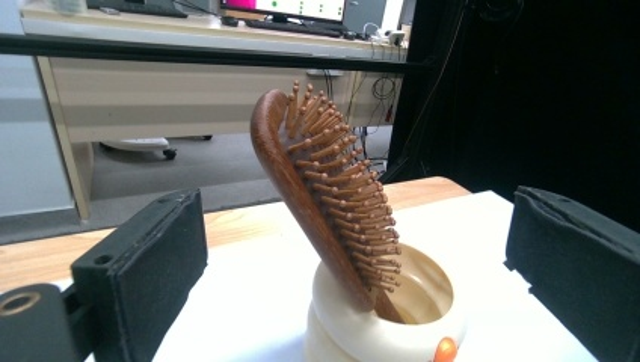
The camera sees the hairbrush at a depth of 14.5 cm.
The true length of the hairbrush, not its pixel size, is 12.1 cm.
